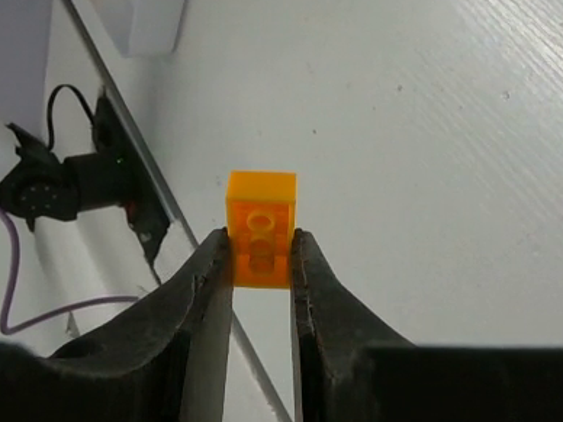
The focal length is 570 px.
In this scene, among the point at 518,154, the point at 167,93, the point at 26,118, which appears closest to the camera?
the point at 518,154

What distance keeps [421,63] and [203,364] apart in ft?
0.77

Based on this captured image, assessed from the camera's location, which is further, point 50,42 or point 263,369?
point 50,42

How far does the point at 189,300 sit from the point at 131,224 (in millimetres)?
573

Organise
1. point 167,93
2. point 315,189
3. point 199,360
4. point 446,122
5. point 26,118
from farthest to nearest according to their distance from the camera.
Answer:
point 26,118 → point 167,93 → point 315,189 → point 446,122 → point 199,360

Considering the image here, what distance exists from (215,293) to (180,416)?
0.117 ft

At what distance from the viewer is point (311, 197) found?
1.264ft

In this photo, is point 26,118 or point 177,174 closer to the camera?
point 177,174

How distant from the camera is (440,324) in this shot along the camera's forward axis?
0.31 m

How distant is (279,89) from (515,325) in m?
0.21

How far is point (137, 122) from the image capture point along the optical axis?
0.61 m

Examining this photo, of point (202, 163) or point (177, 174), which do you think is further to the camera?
point (177, 174)

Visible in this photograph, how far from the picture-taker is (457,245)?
0.29 metres

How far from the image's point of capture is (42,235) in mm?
1091

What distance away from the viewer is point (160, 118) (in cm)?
56.1

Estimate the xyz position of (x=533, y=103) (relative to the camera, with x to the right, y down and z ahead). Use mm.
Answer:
(109, -46, 242)

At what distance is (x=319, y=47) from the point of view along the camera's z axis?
346 mm

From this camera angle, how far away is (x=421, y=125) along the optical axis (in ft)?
0.97

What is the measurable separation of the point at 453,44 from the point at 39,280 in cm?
116.0

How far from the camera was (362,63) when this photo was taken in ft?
1.05

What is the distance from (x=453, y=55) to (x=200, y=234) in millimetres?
324

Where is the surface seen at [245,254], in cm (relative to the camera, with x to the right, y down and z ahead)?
(-0.9, 1.0, 14.1)

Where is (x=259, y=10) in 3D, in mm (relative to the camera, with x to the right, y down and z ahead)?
(-16, -139, 388)
